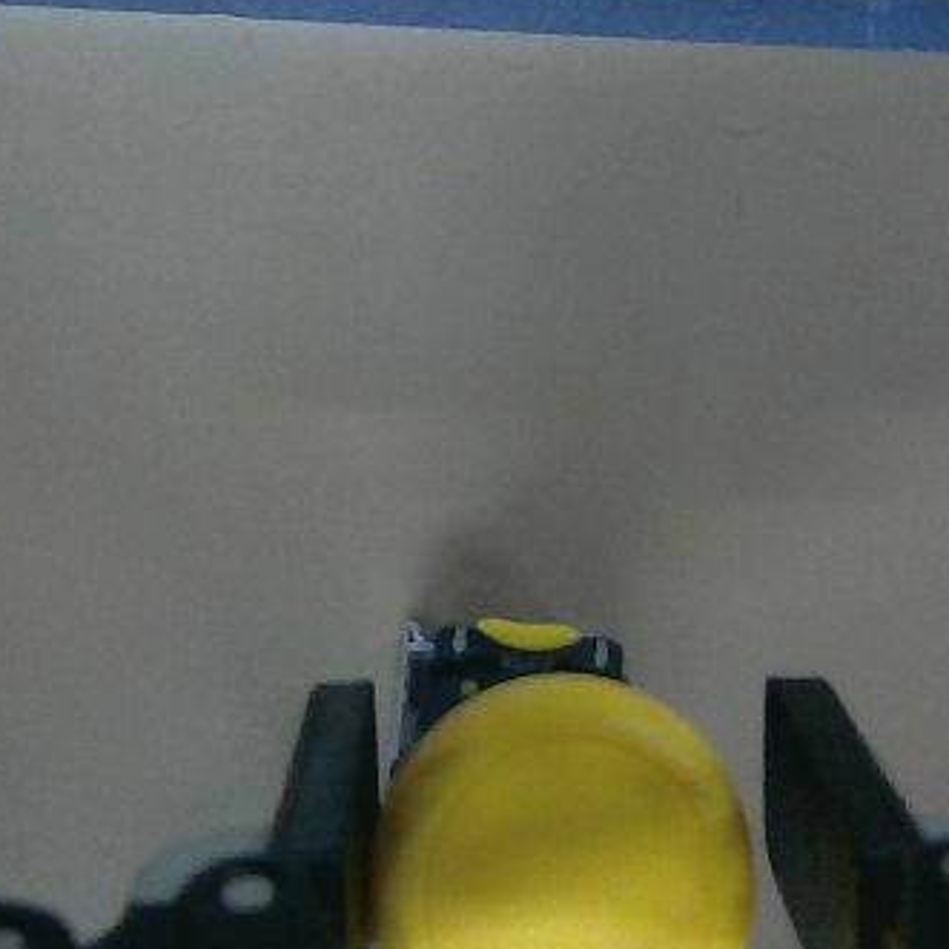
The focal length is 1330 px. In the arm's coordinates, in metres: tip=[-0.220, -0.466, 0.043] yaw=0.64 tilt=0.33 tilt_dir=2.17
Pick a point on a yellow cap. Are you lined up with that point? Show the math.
Yellow cap: at (563, 824)
Where the gripper would land: (568, 761)
Gap right in the image ≈ -0.003 m
Gap up in the image ≈ -0.004 m
Image right, in the arm's axes = (cos(yaw), sin(yaw)) = (cos(0.64), sin(0.64)) = (0.802, 0.597)
Image up, in the arm's axes = (-sin(yaw), cos(yaw)) = (-0.597, 0.802)
Move = gap right · image right + gap up · image up = -0.003 · (0.802, 0.597) + (-0.004) · (-0.597, 0.802) = (0.000, -0.005) m
Goal = tip + move = (-0.220, -0.466) + (0.000, -0.005) = (-0.220, -0.471) m
Distance to move = √(0.000² + (-0.005)²) = 0.005 m
Lined up (within 0.02 m)? 0.005 < 0.02, so yes
